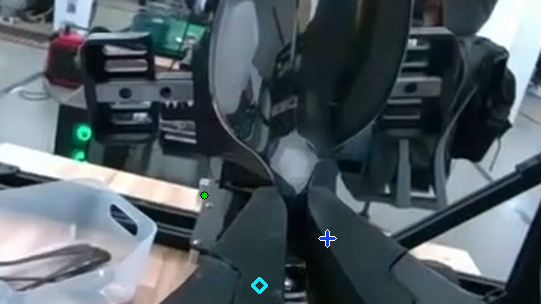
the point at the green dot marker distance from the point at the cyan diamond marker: 73.3 centimetres
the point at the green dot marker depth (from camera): 79.1 centimetres
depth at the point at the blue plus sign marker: 8.1 centimetres
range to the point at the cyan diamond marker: 6.6 centimetres
